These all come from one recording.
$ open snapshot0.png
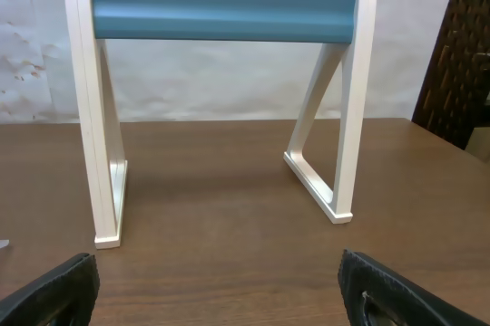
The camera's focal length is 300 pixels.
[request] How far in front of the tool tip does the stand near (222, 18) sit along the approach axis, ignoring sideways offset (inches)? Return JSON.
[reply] {"result_in": 9.5}
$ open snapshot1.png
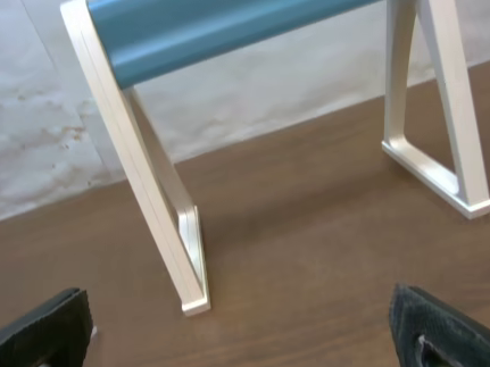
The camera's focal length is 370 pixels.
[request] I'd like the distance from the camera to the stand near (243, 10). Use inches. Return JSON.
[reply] {"result_in": 11.7}
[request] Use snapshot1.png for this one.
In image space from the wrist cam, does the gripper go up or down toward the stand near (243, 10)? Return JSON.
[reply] {"result": "up"}
